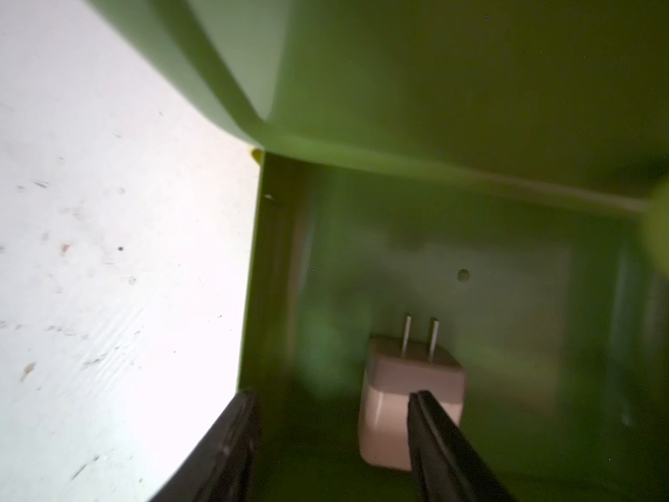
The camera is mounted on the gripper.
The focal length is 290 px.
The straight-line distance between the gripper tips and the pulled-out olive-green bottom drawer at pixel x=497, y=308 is 10.1 cm.
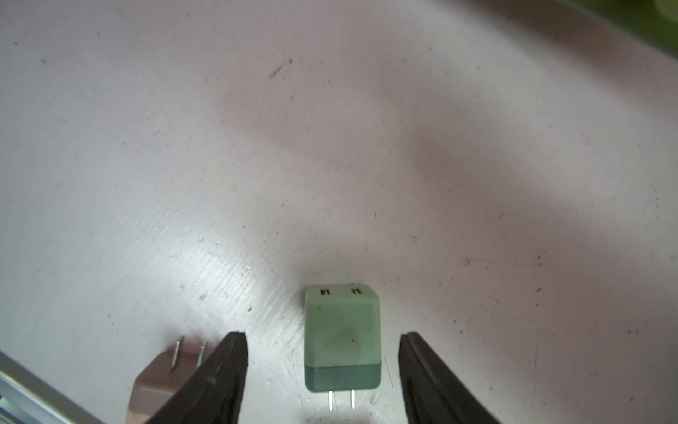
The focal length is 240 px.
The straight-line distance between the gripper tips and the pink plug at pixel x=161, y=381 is 9.3 cm.
